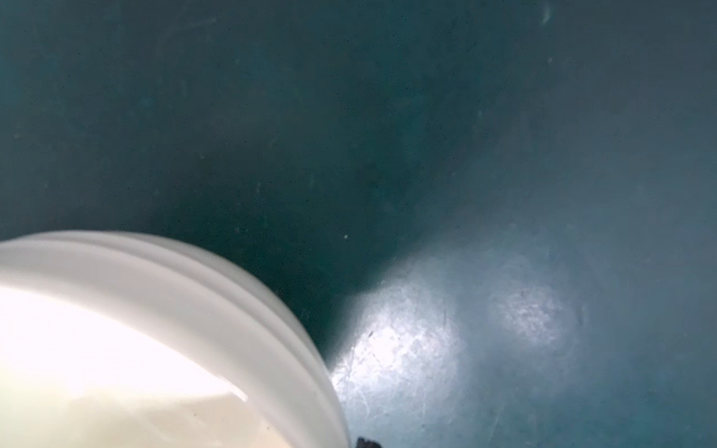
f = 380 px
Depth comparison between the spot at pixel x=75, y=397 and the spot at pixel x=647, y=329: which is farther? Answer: the spot at pixel x=647, y=329
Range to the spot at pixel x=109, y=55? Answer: about 10.6 cm
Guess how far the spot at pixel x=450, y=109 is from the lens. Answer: about 10.7 cm
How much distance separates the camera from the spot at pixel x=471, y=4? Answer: about 10.0 cm
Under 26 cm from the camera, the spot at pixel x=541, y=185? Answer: yes
